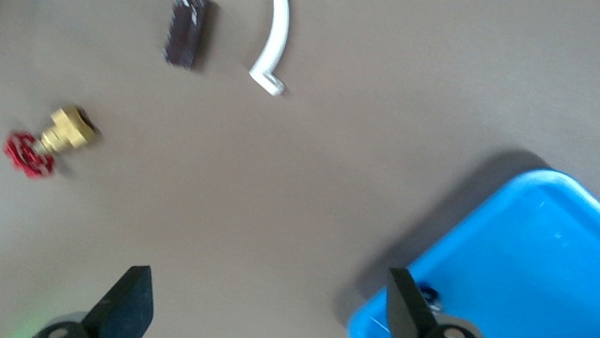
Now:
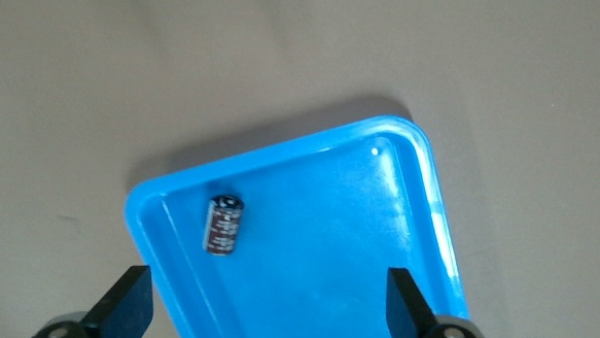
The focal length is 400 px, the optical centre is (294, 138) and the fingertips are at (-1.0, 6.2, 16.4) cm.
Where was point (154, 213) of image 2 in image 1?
[375, 333]
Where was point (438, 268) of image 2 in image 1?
out of view
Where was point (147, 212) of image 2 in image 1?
[370, 336]
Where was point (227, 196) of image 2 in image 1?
[424, 292]
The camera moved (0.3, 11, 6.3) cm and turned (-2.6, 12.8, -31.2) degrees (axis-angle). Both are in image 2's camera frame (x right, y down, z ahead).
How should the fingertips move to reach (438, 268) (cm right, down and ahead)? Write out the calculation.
In image 1: out of view, so can't triangulate
Depth ~ 34.2 cm
Right of the camera = (x - centre x) * depth / focal length = (438 - 294) * 34.2 / 400 = 12.3 cm
Down from the camera = (y - centre y) * depth / focal length = (268 - 138) * 34.2 / 400 = 11.1 cm
From the fingertips = (right, down, depth) - fingertips = (12.3, 11.1, 34.2) - (-1.0, 6.2, 16.4) = (13.3, 4.9, 17.8) cm
Between the fingers? no
